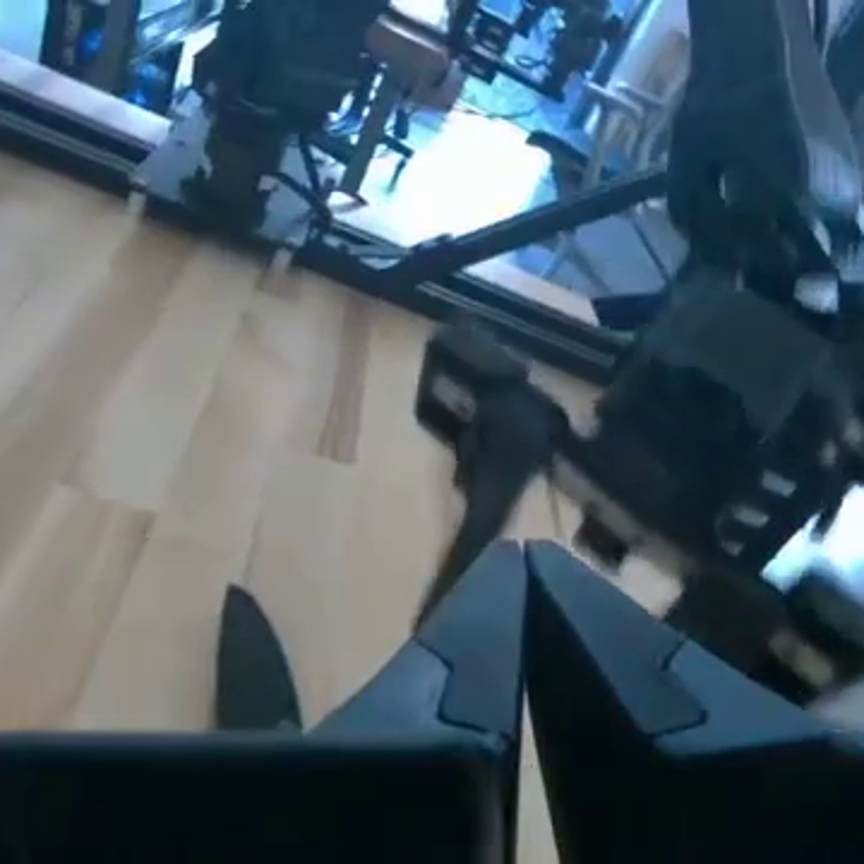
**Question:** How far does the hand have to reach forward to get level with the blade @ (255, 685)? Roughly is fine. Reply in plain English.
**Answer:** I'd say 6 inches.

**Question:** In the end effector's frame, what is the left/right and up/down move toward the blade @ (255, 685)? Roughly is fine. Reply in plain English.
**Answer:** Translate 4 inches to the left and 5 inches down.

